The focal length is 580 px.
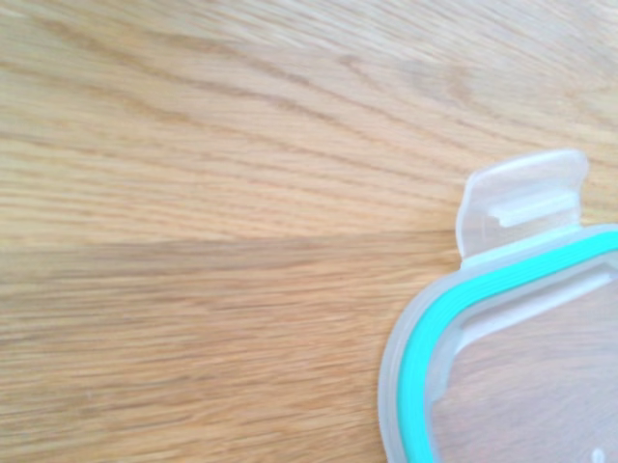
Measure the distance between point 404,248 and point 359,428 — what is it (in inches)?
1.96

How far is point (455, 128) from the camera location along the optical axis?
17.7 centimetres

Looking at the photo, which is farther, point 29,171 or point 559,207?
point 559,207

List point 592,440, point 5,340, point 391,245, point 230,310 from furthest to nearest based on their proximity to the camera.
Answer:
point 592,440 > point 391,245 > point 230,310 > point 5,340

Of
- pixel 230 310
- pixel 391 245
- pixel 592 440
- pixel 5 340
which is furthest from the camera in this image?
pixel 592 440

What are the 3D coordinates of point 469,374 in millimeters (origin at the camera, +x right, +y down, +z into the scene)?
(43, 40, 165)

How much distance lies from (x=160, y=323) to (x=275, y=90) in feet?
0.218

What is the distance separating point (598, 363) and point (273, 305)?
0.114m

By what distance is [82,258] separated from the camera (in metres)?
0.125

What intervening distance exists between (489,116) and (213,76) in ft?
0.292

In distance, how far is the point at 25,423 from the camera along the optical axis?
0.116 metres

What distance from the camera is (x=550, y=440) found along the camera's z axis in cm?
17.5

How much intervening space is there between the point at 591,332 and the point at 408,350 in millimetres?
73

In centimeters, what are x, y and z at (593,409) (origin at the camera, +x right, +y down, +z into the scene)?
(8.7, 5.5, 18.5)

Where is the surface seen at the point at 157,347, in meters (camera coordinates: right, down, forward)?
(-0.035, 0.025, 0.129)

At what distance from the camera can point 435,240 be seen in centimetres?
16.8

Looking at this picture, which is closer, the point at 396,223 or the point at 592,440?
the point at 396,223

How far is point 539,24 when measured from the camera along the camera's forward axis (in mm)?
200

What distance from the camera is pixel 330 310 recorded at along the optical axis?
15.0cm

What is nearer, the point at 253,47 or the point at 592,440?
the point at 253,47

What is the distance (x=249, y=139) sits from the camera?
0.480 ft

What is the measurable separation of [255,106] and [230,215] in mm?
30

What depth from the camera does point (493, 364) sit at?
0.170m
